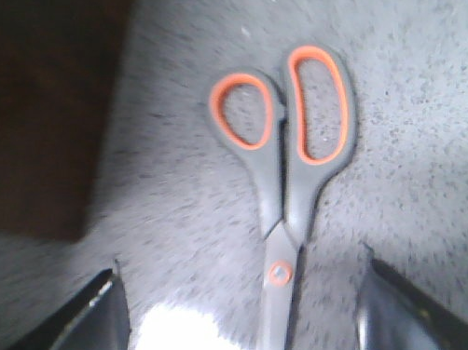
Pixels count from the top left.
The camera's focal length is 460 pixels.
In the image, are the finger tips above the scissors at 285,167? no
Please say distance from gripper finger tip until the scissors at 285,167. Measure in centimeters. 12.8 centimeters
